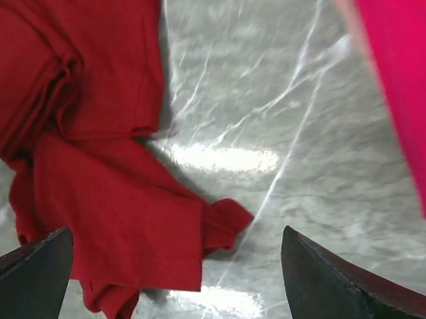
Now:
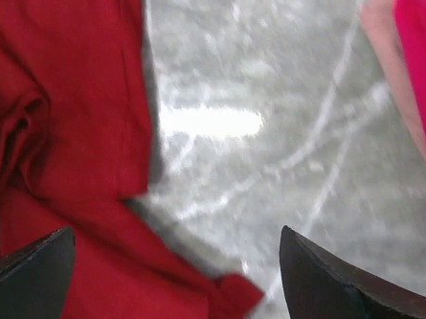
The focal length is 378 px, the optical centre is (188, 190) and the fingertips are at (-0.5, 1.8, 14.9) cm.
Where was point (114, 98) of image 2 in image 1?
[134, 58]
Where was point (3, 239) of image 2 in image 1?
[36, 174]
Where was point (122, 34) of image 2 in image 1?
[143, 8]
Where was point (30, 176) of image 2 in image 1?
[63, 123]
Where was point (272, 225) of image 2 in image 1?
[259, 155]
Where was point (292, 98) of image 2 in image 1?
[275, 52]
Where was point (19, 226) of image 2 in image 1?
[50, 162]
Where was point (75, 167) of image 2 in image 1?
[100, 114]
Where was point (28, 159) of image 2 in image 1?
[62, 108]
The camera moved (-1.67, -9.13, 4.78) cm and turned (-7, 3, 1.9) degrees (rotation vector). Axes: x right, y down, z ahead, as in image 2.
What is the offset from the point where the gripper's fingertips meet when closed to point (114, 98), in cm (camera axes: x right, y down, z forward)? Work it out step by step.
In image 1: (134, 58)
Lens distortion: small
With the camera's turn undone = (134, 58) rotated by (7, -3, -1.9) degrees = (105, 4)
Disparity in y = 4 - 98 = -94 px
Pixels from centre = 4 - 190 = -186 px
Depth = (focal length * move down - pixels from centre * move ahead) / disparity = (378 * (-9.13) - (-186) * 4.78) / (-94) = (-3451.14 - (-889.08)) / (-94) = -2562.06 / (-94) = 27.3 cm
Right of the camera = (x - centre x) * depth / focal length = (114 - 188) * 27.3 / 378 = -5.3 cm
Down from the camera = (y - centre y) * depth / focal length = (98 - 190) * 27.3 / 378 = -6.6 cm
From the fingertips = (right, down, depth) - fingertips = (-5.3, -6.6, 27.3) - (-0.5, 1.8, 14.9) = (-4.8, -8.4, 12.4) cm
If I closed now, would that point be between the fingertips? no
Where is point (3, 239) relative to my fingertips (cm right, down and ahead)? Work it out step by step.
In image 1: (36, 174)
Lens distortion: small
With the camera's turn undone = (36, 174) rotated by (7, -3, -1.9) degrees = (9, 132)
Disparity in y = 132 - 239 = -107 px
Pixels from centre = 132 - 190 = -58 px
Depth = (focal length * move down - pixels from centre * move ahead) / disparity = (378 * (-9.13) - (-58) * 4.78) / (-107) = (-3451.14 - (-277.24)) / (-107) = -3173.9 / (-107) = 29.7 cm
Right of the camera ~ -14.7 cm
Down from the camera ~ 3.8 cm
From the fingertips = (right, down, depth) - fingertips = (-14.7, 3.8, 29.7) - (-0.5, 1.8, 14.9) = (-14.2, 2.0, 14.8) cm
If I closed now, would that point be between the fingertips? no
